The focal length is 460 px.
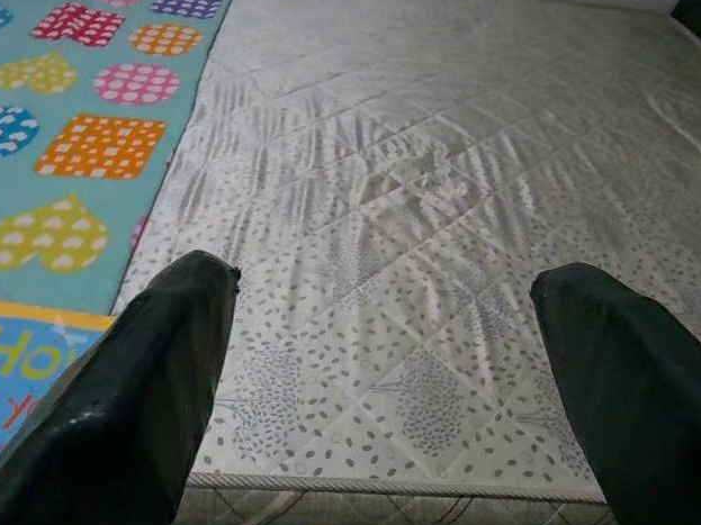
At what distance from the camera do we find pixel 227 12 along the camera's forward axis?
91.8 cm

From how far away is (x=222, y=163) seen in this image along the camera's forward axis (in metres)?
0.611

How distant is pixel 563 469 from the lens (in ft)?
1.330

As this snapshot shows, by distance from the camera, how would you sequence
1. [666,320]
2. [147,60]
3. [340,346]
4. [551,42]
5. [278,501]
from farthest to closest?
[551,42]
[147,60]
[340,346]
[278,501]
[666,320]

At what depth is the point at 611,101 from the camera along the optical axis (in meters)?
0.906

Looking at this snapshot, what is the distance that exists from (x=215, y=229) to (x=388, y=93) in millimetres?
430

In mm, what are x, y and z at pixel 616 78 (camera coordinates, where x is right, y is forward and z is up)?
(573, 982, 398)

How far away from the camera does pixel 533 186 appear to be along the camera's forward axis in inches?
26.71

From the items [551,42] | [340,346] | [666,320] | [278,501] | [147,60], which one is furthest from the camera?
[551,42]

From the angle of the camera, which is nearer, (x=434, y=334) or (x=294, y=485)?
(x=294, y=485)

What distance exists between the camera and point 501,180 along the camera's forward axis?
2.214ft

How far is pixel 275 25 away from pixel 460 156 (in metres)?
0.495

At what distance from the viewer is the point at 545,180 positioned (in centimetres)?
69.1

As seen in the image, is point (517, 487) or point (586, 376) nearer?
point (586, 376)

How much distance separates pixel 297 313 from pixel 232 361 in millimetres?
81

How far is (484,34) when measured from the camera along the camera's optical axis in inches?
40.82

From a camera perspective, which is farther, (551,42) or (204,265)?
(551,42)

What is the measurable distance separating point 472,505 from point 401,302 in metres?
0.201

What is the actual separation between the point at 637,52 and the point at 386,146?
81.7 cm

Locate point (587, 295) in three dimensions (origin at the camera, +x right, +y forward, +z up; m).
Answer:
(0.043, 0.083, -0.006)

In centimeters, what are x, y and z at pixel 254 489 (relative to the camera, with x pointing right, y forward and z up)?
(-7.5, 36.5, -17.9)

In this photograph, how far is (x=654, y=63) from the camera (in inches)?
41.87

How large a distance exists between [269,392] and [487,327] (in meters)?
0.238
